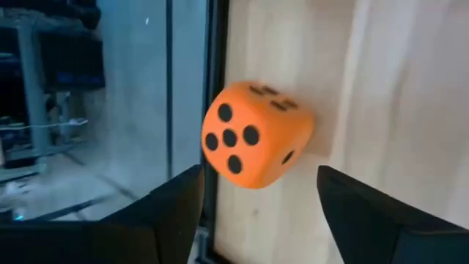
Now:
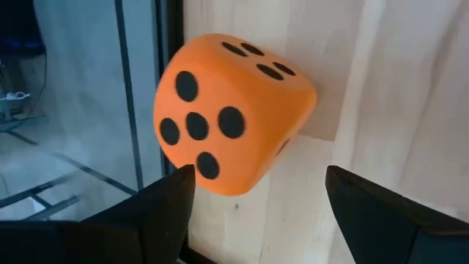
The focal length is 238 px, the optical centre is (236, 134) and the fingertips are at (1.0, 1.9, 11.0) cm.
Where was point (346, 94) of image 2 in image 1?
[337, 123]
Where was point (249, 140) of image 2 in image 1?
[262, 146]
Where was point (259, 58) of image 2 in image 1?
[273, 97]
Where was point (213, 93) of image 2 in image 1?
[241, 116]
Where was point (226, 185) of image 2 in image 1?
[245, 179]
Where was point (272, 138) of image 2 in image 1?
[278, 146]
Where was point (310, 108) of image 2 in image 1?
[308, 130]
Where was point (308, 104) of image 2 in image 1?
[305, 127]
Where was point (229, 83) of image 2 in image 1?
[251, 110]
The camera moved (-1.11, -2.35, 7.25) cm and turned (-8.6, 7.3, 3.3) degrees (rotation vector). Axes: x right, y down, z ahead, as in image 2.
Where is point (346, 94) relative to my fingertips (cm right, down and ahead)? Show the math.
Match in image 1: (337, 123)
Lens distortion: small
Corrected for the turn = (337, 123) rotated by (8.6, -7.3, -3.3) degrees = (303, 83)
Disparity in x = 303 - 346 = -43 px
Pixels from centre = 303 - 236 = 67 px
Depth = (focal length × move right - pixels from centre × move ahead) / disparity = (238 × (-1.11) - 67 × 7.25) / (-43) = (-264.18 - 485.75) / (-43) = -749.93 / (-43) = 17.4 cm
Right of the camera = (x - centre x) × depth / focal length = (346 - 236) × 17.4 / 238 = 8.0 cm
Down from the camera = (y - centre y) × depth / focal length = (94 - 134) × 17.4 / 238 = -2.9 cm
From the fingertips = (right, down, depth) - fingertips = (8.0, -2.9, 17.4) - (1.0, 1.9, 11.0) = (7.0, -4.8, 6.4) cm
If I closed now, would that point be between the fingertips? no
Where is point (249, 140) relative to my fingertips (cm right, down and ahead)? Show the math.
Match in image 1: (262, 146)
Lens distortion: small
Corrected for the turn = (262, 146) rotated by (8.6, -7.3, -3.3) degrees = (231, 110)
Disparity in y = 110 - 140 = -30 px
Pixels from centre = 110 - 134 = -24 px
Depth = (focal length × move down - pixels from centre × move ahead) / disparity = (238 × (-2.35) - (-24) × 7.25) / (-30) = (-559.3 - (-174)) / (-30) = -385.3 / (-30) = 12.8 cm
Right of the camera = (x - centre x) × depth / focal length = (249 - 236) × 12.8 / 238 = 0.7 cm
Down from the camera = (y - centre y) × depth / focal length = (140 - 134) × 12.8 / 238 = 0.3 cm
From the fingertips = (right, down, depth) - fingertips = (0.7, 0.3, 12.8) - (1.0, 1.9, 11.0) = (-0.3, -1.6, 1.8) cm
If I closed now, would that point be between the fingertips? no
